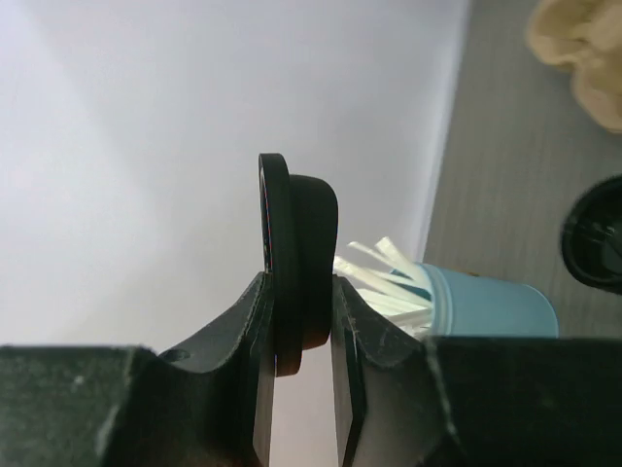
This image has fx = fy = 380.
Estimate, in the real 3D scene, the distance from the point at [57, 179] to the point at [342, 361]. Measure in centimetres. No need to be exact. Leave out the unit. 54
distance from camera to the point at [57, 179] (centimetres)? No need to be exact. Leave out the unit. 50
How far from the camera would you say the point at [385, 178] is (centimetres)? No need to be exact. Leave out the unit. 65
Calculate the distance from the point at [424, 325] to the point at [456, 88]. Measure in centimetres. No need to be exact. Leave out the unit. 43
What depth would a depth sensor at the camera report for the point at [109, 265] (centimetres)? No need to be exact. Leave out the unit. 52
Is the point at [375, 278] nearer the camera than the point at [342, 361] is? no
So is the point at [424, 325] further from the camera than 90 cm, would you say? no
